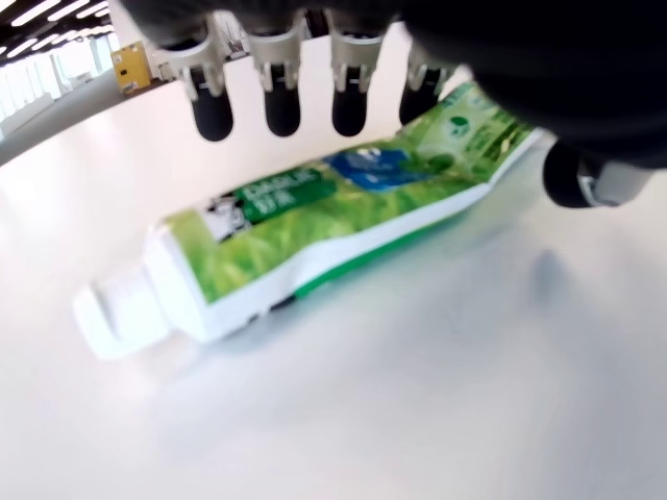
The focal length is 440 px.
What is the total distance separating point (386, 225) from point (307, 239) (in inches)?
0.77

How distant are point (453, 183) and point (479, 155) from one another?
13 millimetres

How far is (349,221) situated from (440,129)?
4.5 centimetres

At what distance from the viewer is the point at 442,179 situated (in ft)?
0.37

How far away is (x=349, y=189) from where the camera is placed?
4.11 inches

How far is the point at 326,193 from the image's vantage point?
0.10m

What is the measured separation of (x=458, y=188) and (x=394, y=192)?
0.061ft

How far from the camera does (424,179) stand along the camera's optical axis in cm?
11.1

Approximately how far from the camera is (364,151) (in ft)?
0.39

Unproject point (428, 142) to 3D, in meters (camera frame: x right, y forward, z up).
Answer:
(0.028, 0.122, 0.032)

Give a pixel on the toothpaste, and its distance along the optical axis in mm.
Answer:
(312, 240), 99 mm

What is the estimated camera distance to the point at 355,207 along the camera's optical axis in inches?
4.02

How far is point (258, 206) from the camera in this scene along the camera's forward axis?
9.8 cm

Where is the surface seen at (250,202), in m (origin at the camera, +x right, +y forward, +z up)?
(-0.018, 0.099, 0.011)

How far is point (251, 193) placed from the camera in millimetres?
101
